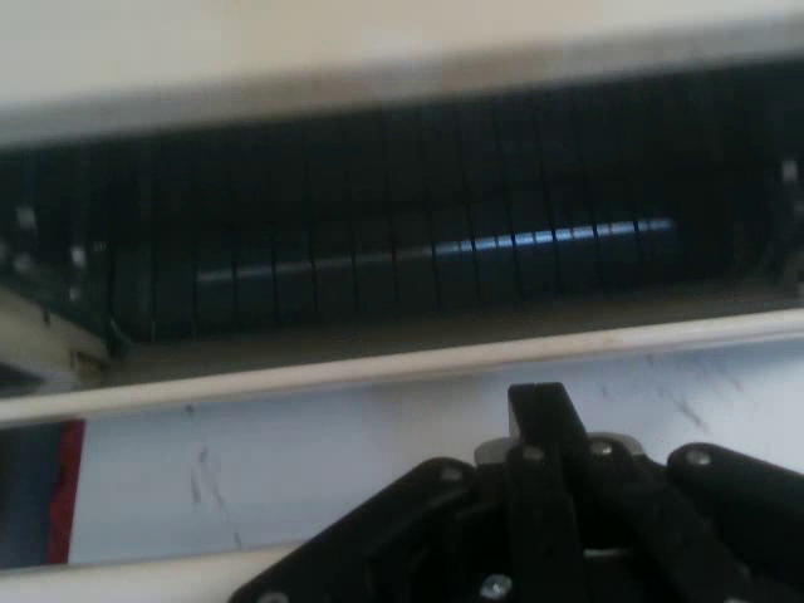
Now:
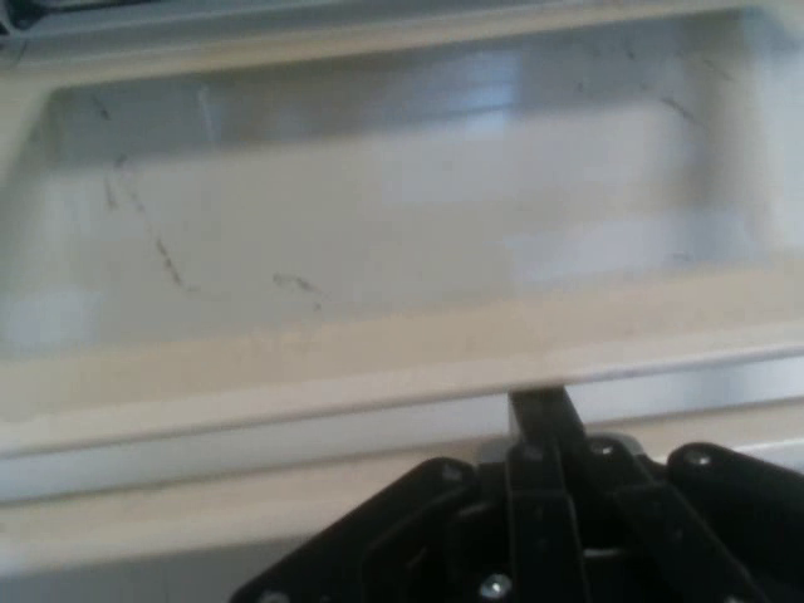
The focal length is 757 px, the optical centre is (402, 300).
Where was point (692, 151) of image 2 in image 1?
hidden
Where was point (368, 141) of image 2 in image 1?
[417, 448]
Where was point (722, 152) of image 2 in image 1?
hidden
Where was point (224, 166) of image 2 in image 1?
[293, 471]
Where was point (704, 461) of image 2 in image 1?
on the gripper
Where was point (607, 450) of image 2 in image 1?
on the gripper
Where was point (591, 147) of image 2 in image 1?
hidden
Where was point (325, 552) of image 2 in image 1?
on the gripper
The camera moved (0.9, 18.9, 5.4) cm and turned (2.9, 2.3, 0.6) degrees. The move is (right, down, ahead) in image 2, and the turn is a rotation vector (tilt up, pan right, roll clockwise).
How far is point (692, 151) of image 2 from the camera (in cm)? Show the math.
Match in image 1: hidden, so can't triangulate
Estimated depth ≈ 37.9 cm
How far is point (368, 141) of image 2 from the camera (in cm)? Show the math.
Match in image 1: (417, 448)
Lens distortion: small
With the camera's turn undone = (417, 448) rotated by (-2.9, -2.3, -0.6) degrees = (388, 488)
Parallax in y = 488 - 141 = 347 px
Pixels from centre = 488 - 300 = 188 px
Depth = (focal length * move down - pixels from centre * move ahead) / parallax = (757 * 18.9 - 188 * 5.4) / 347 = (14307.3 - 1015.2) / 347 = 13292.1 / 347 = 38.3 cm
